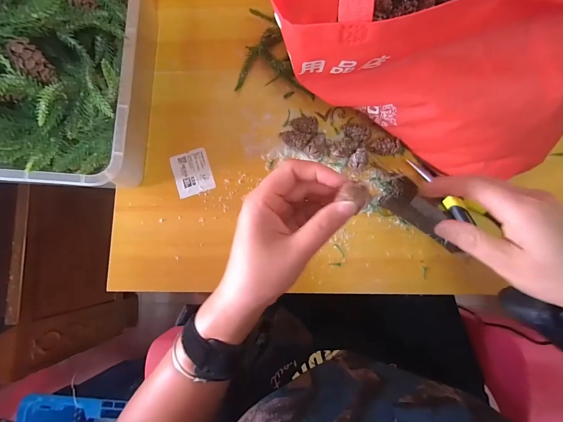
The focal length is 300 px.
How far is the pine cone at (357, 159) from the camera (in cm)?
38.1
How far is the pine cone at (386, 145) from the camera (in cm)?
37.8
